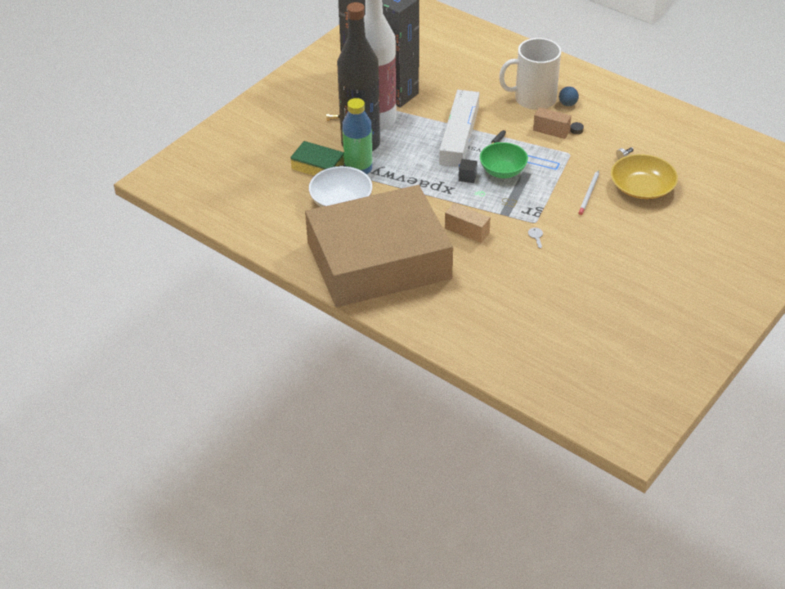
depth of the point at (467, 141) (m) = 2.47
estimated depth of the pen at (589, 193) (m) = 2.38
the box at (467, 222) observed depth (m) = 2.29
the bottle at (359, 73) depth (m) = 2.35
